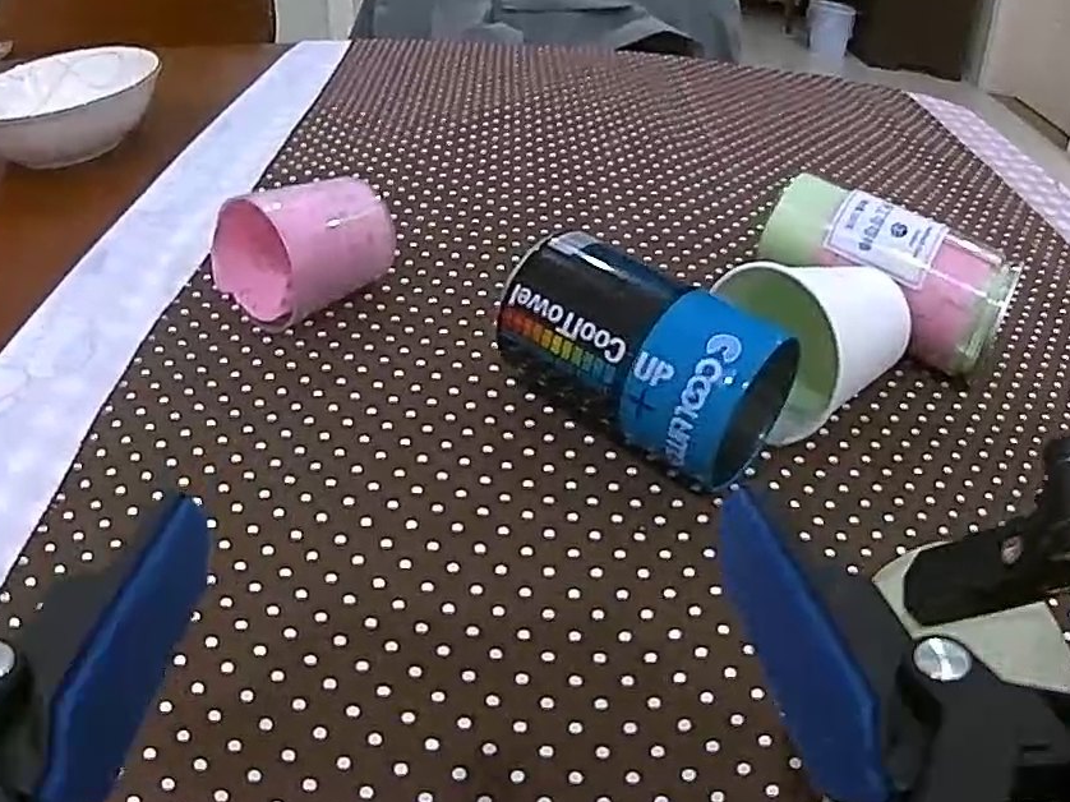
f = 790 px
Q: Does the pink cup at <307, 248> measure more than 0.03 m in width? Return a boolean.
A: True
Q: Hey, the place where the pink cup at <307, 248> is: how would the white cup at <852, 322> have to move to get there, in the camera's left/right, up/down and forward/back? Use m.
A: 0.22 m to the left / 0.03 m up / 0.07 m forward
Q: In the wrist camera image, does the blue can-like cup at <626, 345> need to be moved right or left to be at the pink cup at <307, 248>?
A: Left
Q: With fingers that open to 0.05 m, is the blue can-like cup at <626, 345> narrow enough for the gripper to close around it? Return a boolean.
A: False
